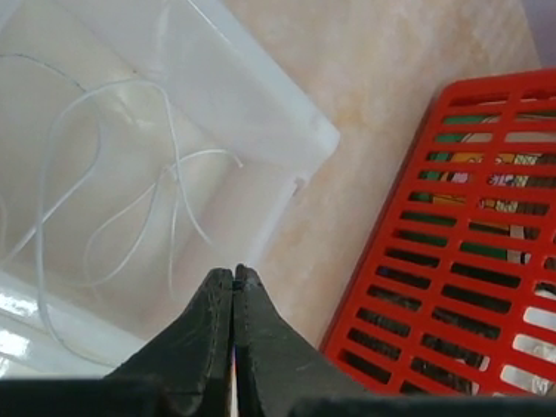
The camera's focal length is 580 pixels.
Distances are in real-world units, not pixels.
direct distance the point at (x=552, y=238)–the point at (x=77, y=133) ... 24.3 cm
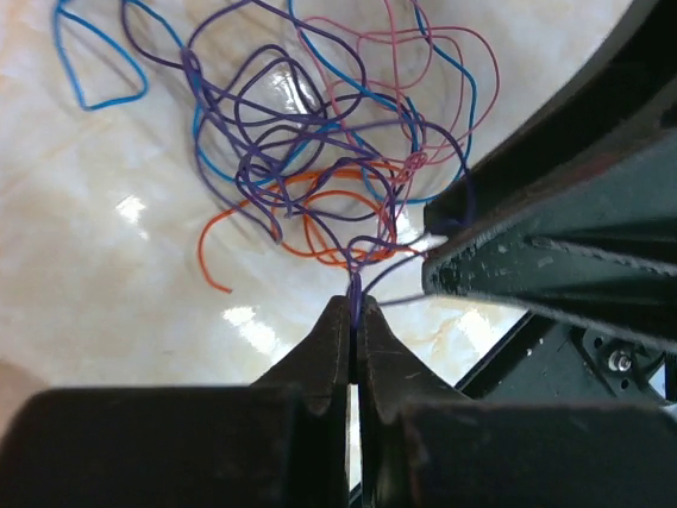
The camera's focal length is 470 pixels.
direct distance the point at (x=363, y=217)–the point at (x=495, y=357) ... 12.0 cm
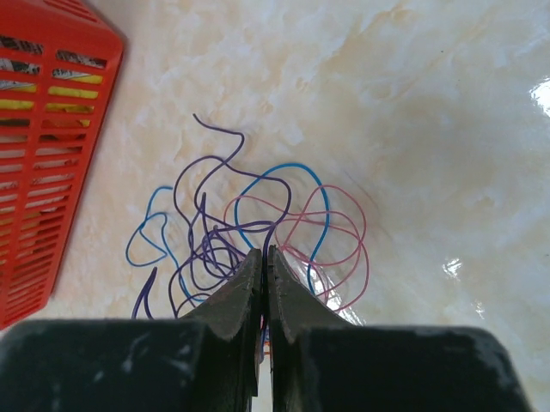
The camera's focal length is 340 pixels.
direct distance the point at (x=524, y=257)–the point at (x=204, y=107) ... 21.8 cm
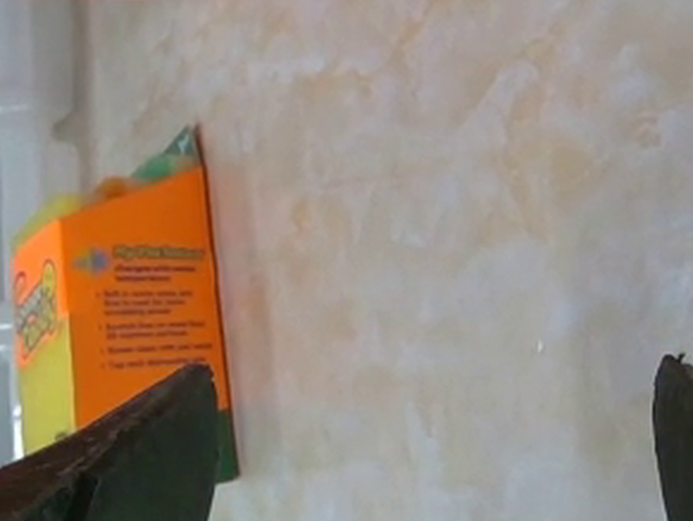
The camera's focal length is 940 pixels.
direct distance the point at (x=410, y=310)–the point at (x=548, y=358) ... 6.3 cm
